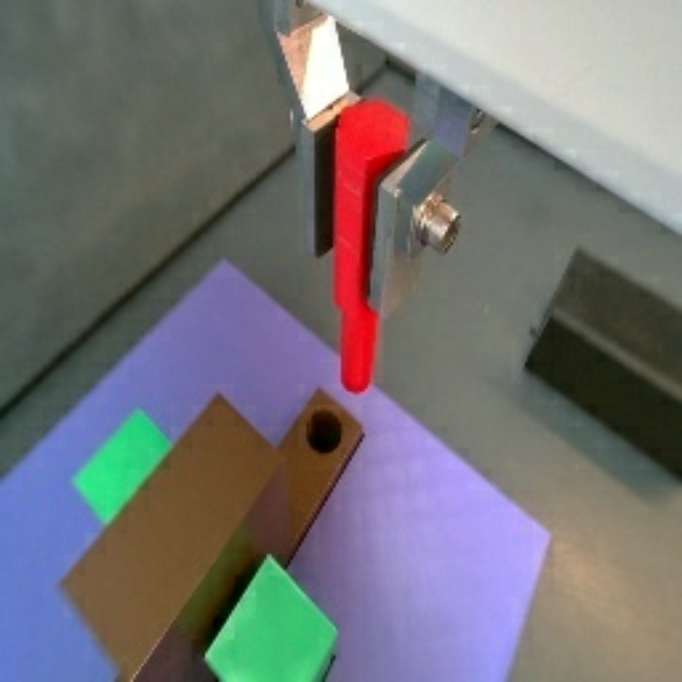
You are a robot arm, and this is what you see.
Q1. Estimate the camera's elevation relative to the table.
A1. approximately 10.1 inches

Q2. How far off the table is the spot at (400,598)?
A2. approximately 2.1 inches

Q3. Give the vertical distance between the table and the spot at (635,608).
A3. approximately 0.0 inches

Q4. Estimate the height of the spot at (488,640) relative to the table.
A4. approximately 2.1 inches

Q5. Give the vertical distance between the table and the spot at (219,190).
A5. approximately 0.6 inches

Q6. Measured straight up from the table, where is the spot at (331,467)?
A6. approximately 2.5 inches

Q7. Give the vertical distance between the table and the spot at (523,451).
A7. approximately 0.0 inches

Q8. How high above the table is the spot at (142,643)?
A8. approximately 5.3 inches

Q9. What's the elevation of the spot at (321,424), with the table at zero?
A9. approximately 2.1 inches

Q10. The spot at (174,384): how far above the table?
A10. approximately 2.1 inches

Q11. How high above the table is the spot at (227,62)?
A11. approximately 2.6 inches

